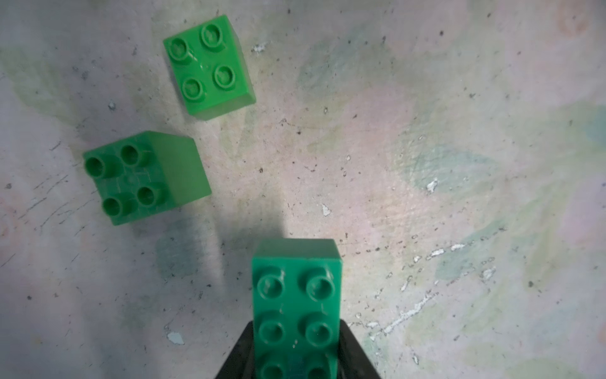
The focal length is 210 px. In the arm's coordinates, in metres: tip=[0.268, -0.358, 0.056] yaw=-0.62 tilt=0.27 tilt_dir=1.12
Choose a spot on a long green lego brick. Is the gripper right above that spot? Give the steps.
Long green lego brick: at (297, 305)
Where the gripper would land: (296, 323)
Error right in the image ≈ 0.002 m
Error up in the image ≈ 0.022 m
Image right, in the arm's axes = (cos(yaw), sin(yaw)) = (cos(-0.62), sin(-0.62)) = (0.814, -0.581)
Image up, in the arm's axes = (-sin(yaw), cos(yaw)) = (0.581, 0.814)
Move = error right × image right + error up × image up = 0.002 × (0.814, -0.581) + 0.022 × (0.581, 0.814) = (0.014, 0.017) m
Goal = tip + move = (0.268, -0.358) + (0.014, 0.017) = (0.282, -0.341) m
Distance to move = √(0.014² + 0.017²) = 0.022 m
Lined up (within 0.02 m)? 0.022 ≥ 0.02, so no
